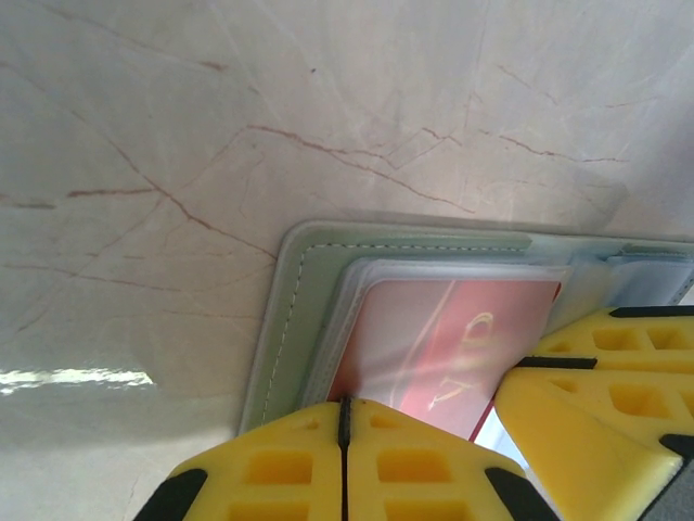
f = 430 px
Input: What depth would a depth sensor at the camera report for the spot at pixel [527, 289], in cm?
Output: 9.9 centimeters
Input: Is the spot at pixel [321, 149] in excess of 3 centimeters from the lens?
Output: Yes
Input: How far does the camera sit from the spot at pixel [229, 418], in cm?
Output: 8.9 centimeters
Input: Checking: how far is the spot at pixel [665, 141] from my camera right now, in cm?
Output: 10.1 centimeters
